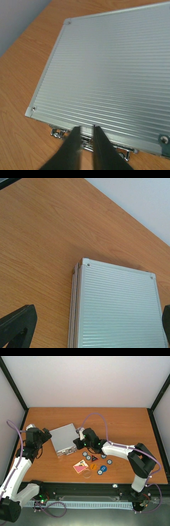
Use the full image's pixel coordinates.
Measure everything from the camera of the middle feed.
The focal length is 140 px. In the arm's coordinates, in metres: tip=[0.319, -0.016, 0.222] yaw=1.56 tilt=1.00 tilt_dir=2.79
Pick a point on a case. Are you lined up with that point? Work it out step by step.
Case: at (117, 309)
Where the gripper would land if lowered vertically: (48, 327)
Error right in the picture: about 0.118 m
Error up in the picture: about 0.034 m
Picture right, in the arm's axes = (cos(yaw), sin(yaw)) = (cos(1.56), sin(1.56)) = (0.011, 1.000)
Picture up, in the arm's axes = (-sin(yaw), cos(yaw)) = (-1.000, 0.011)
Move = error right * picture right + error up * picture up = 0.118 * (0.011, 1.000) + 0.034 * (-1.000, 0.011) = (-0.033, 0.118) m
New position = tip + move = (0.319, -0.016) + (-0.033, 0.118) = (0.286, 0.102) m
Length of the move = sqrt((-0.033)^2 + 0.118^2) = 0.123 m
Lined up (within 0.02 m)? 0.123 >= 0.02, so no
